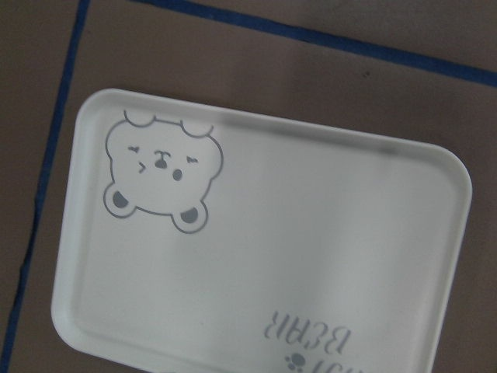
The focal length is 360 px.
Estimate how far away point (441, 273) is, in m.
0.265
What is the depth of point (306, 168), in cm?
27.9
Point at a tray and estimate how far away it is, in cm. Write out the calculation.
Location: (235, 241)
Edges: (64, 218), (449, 286)
Size in pixels = sqrt((449 - 64)^2 + (286 - 218)^2) = 391 px
Physical size ≈ 31.1 cm
Depth = focal length * physical size / size in pixels = 360 * 31.1 / 391 = 28.6 cm
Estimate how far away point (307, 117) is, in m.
0.278
